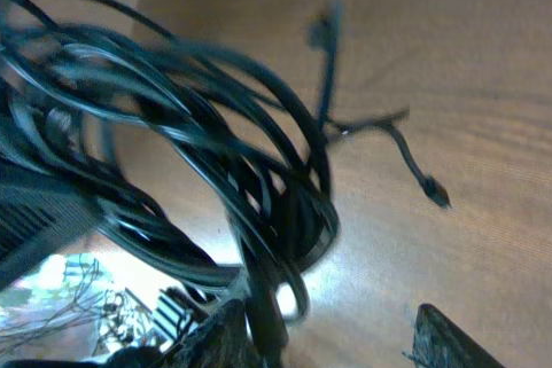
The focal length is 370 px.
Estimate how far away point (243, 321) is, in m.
0.092
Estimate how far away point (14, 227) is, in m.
0.129
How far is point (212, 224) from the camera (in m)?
0.565
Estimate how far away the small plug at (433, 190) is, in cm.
35.0
